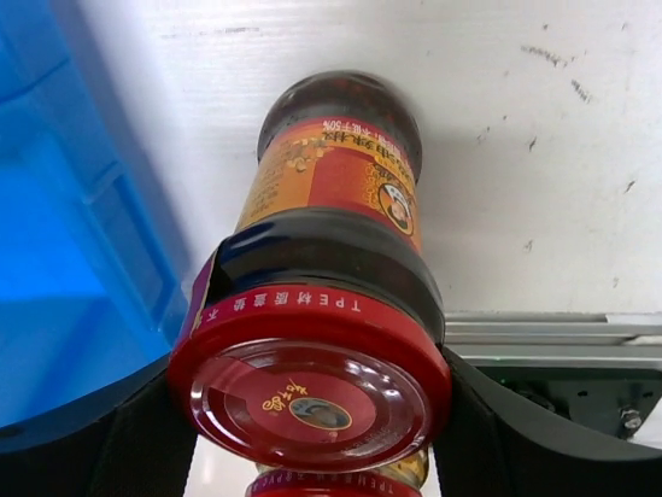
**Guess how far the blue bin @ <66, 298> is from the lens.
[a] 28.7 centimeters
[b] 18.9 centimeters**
[a]

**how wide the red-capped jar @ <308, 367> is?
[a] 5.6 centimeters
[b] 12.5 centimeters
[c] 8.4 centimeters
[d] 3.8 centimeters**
[a]

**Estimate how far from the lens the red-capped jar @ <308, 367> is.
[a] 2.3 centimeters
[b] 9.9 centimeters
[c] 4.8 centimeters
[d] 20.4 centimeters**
[b]

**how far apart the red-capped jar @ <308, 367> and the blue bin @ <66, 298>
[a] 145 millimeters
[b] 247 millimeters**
[b]

